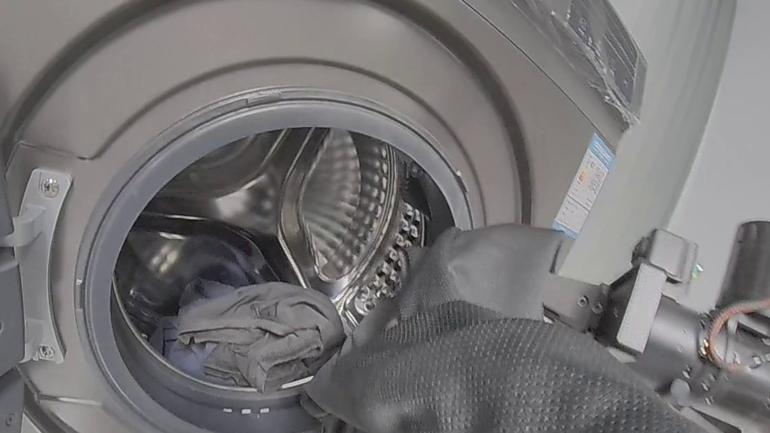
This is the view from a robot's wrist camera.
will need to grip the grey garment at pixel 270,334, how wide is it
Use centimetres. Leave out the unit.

16.1

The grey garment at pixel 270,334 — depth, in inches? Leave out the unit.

15.9

